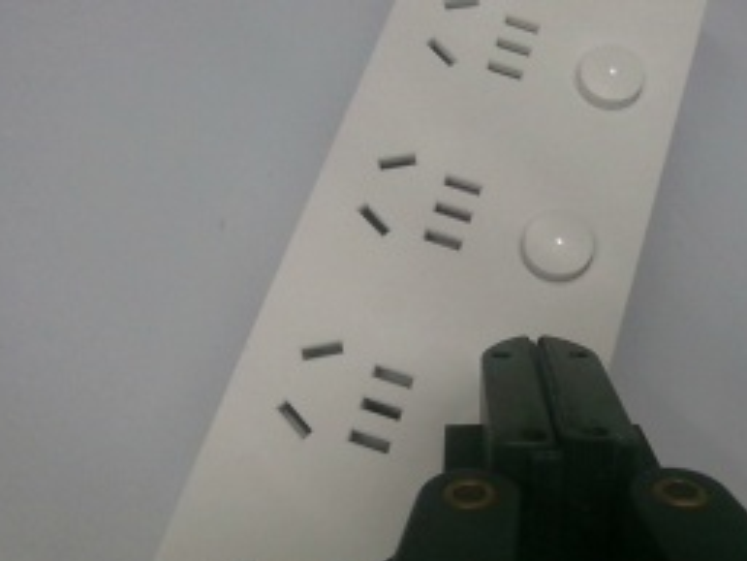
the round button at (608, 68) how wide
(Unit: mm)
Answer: The round button at (608, 68) is roughly 15 millimeters across.
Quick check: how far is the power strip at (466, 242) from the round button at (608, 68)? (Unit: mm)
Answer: The 3D distance between the power strip at (466, 242) and the round button at (608, 68) comes to 54 millimeters.
